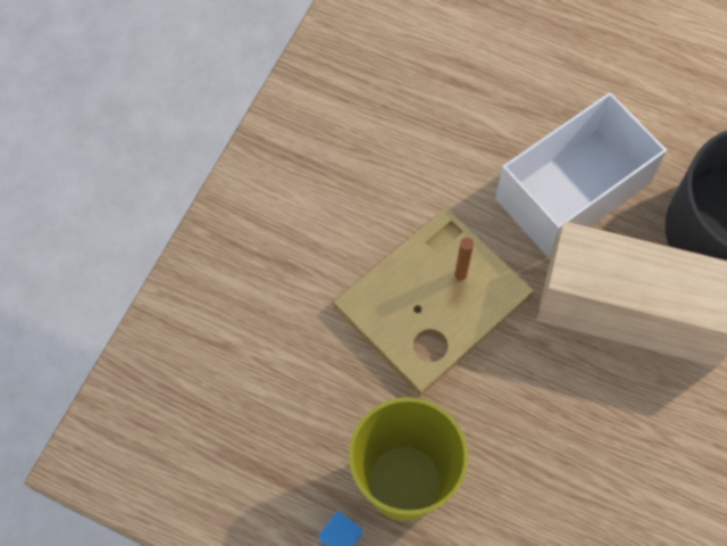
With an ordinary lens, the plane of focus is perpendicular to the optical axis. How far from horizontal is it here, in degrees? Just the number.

24

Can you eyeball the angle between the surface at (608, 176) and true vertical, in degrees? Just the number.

90

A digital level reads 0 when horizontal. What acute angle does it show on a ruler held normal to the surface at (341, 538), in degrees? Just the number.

90

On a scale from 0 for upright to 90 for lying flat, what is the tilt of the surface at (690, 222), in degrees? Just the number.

0

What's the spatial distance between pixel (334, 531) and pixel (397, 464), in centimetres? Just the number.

7.3

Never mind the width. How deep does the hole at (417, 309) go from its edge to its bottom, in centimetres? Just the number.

1.1

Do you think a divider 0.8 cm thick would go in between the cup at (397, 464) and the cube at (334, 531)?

yep

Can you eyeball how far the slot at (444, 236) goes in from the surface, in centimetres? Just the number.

0.6

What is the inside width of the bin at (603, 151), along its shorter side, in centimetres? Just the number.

6.4

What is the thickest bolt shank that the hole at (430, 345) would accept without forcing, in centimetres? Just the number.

2.7

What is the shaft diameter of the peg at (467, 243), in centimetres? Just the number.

1.0

